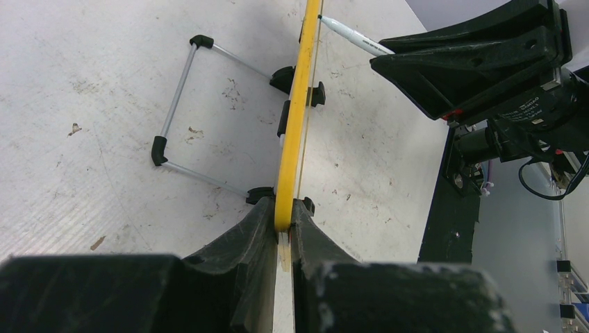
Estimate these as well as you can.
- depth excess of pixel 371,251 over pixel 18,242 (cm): 19
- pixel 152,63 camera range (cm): 29
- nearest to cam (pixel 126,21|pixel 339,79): pixel 126,21
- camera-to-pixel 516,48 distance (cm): 21
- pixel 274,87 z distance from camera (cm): 37
